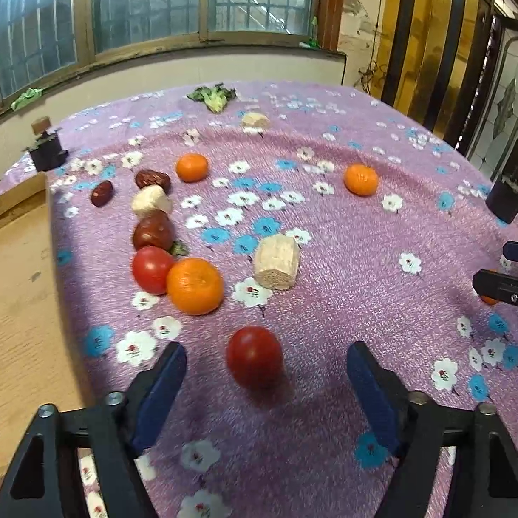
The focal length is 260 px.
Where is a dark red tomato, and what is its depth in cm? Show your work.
Location: (253, 350)
Opposite edges: (226, 360), (281, 354)
Size in pixels = √((281 - 226)² + (360 - 354)²) = 55 px
Actual size ≈ 2.7 cm
Distance from the camera = focal length · actual size / size in pixels = 260 · 2.7 / 55 = 12.8 cm
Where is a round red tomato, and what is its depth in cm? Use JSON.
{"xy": [152, 264], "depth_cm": 14.9}
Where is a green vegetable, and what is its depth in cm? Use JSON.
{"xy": [216, 97], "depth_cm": 40.5}
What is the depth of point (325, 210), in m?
0.229
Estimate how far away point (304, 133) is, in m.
0.345
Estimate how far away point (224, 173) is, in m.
0.261
